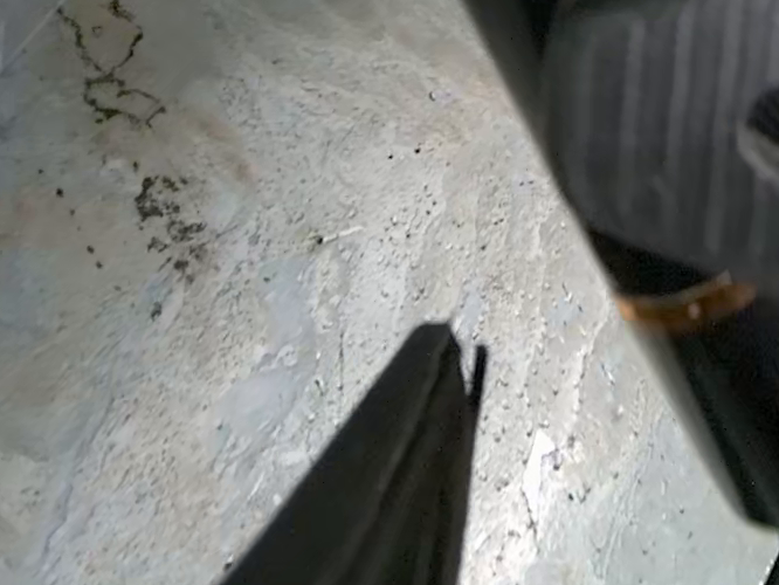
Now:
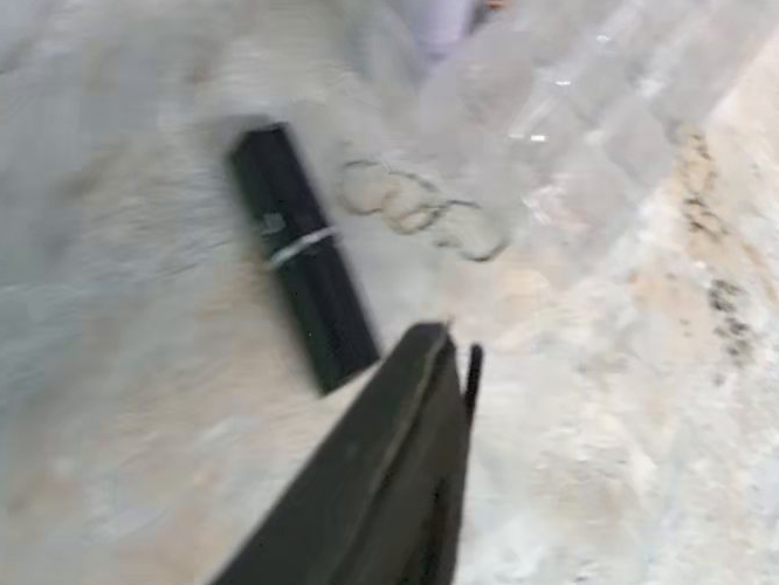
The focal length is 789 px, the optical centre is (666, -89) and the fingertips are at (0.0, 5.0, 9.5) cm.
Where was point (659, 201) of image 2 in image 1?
[33, 92]
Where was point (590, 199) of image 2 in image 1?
out of view
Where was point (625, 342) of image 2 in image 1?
out of view
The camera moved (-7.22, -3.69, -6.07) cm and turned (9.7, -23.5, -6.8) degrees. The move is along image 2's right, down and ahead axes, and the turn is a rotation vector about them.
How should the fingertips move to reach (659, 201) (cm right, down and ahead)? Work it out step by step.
In image 1: (33, 92)
Lens distortion: small
Corrected for the turn = (33, 92) rotated by (-9.7, 23.5, 6.8) degrees = (416, 140)
Shift in x = 416 - 659 = -243 px
Pixels from centre = 416 - 666 = -250 px
Depth = (focal length · move right - pixels from centre · move ahead) / shift = (789 · (-7.22) - (-250) · (-6.07)) / (-243) = (-5696.58 - 1517.5) / (-243) = -7214.08 / (-243) = 29.7 cm
Right of the camera ≈ -0.3 cm
Down from the camera ≈ 10.2 cm
Offset = (right, down, depth) - fingertips = (-0.3, 10.2, 29.7) - (0.0, 5.0, 9.5) = (-0.3, 5.2, 20.2) cm
Would the fingertips close on that exact spot? no
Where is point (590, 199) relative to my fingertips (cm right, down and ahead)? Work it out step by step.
In image 1: out of view, so can't triangulate
Depth ≈ 28.7 cm
Right of the camera ≈ -2.8 cm
Down from the camera ≈ 9.8 cm
Offset = (right, down, depth) - fingertips = (-2.8, 9.8, 28.7) - (0.0, 5.0, 9.5) = (-2.8, 4.8, 19.2) cm
Would the fingertips close on that exact spot? no
